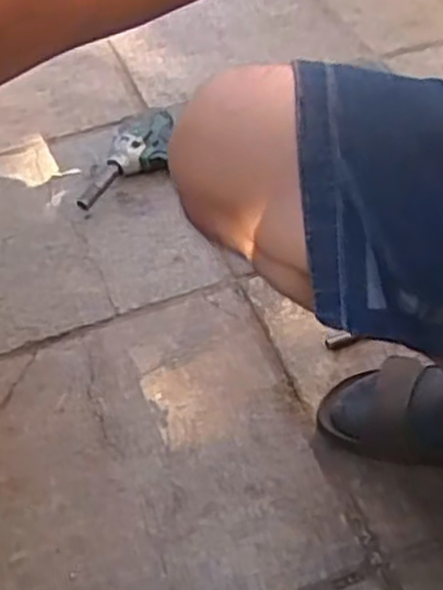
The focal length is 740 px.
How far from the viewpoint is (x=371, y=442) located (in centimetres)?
74.1

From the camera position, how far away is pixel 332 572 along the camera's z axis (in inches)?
26.75

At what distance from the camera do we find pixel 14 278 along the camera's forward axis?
1.003 m

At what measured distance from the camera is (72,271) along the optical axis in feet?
3.231

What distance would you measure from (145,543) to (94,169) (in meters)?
0.621

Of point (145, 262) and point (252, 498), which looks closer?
point (252, 498)

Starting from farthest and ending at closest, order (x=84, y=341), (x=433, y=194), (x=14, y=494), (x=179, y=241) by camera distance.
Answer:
(x=179, y=241) → (x=84, y=341) → (x=14, y=494) → (x=433, y=194)

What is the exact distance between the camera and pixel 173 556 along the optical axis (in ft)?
2.297

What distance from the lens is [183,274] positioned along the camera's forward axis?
96.8 centimetres

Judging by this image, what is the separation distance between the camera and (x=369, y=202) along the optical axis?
0.496 metres

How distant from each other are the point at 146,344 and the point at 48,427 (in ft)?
0.499

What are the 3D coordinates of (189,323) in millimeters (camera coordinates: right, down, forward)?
(-40, 36, 916)

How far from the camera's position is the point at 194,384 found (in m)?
0.840

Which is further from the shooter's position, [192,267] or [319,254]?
[192,267]

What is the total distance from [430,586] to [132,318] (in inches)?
18.47

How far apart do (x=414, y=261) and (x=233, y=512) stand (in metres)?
0.353

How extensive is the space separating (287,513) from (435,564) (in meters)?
0.149

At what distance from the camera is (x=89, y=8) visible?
0.285 m

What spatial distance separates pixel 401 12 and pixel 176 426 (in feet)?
3.173

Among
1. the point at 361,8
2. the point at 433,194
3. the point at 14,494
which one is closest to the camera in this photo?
the point at 433,194

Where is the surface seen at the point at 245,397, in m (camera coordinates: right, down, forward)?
(0.027, 0.116, 0.820)

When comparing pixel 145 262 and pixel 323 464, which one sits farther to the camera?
pixel 145 262

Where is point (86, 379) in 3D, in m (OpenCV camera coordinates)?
(-0.159, 0.100, 0.865)
